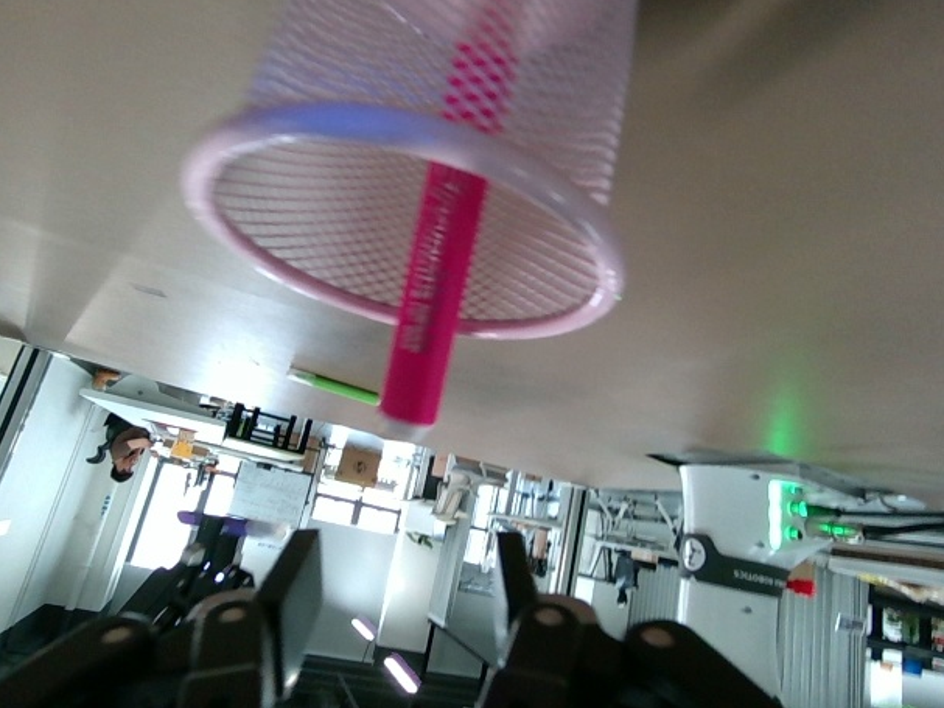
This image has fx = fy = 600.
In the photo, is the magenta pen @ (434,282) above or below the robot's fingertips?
above

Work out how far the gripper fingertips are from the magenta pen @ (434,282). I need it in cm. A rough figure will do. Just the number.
8

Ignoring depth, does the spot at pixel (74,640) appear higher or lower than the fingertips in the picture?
lower

